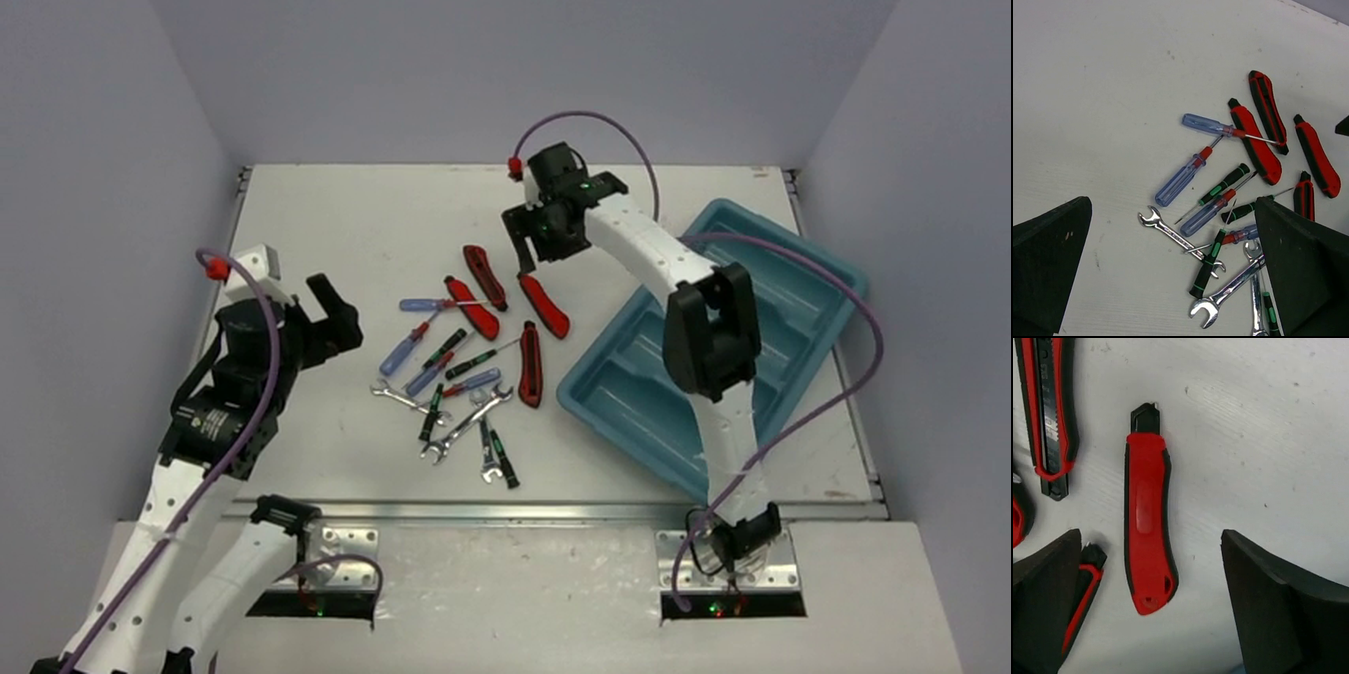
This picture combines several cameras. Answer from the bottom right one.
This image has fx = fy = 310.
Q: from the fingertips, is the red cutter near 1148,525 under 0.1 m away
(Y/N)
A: Y
